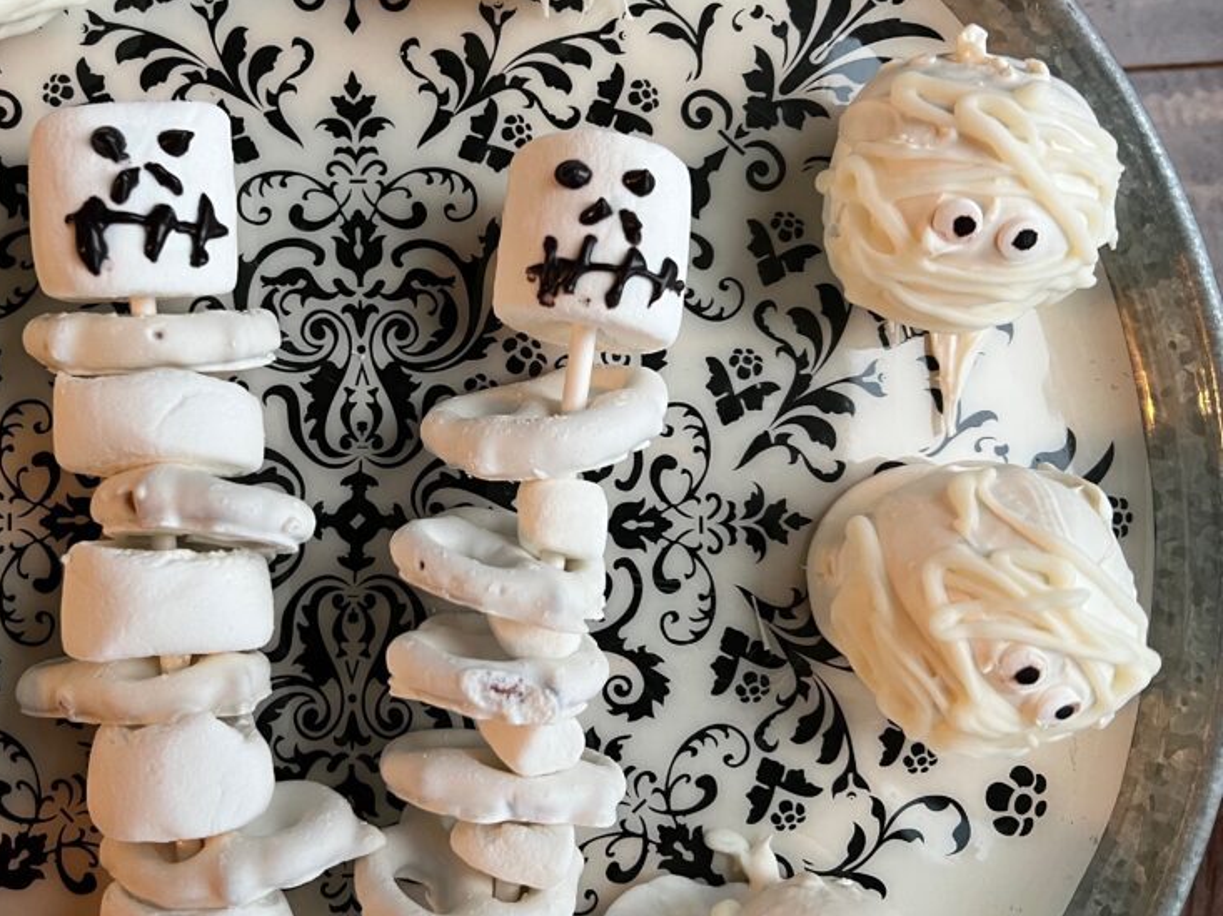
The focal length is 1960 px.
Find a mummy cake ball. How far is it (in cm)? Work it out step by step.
Position in the image: (965, 197)
Edge pixels: (948, 421), (1020, 60)
Apparent size = √((1020 − 948)² + (421 − 60)²) = 368 px
Real size ≈ 5.2 cm
Depth = focal length × real size / apparent size = 1960 × 5.2 / 368 = 27.7 cm
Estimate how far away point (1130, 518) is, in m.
0.305
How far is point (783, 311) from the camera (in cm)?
30.1
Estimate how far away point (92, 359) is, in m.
0.266
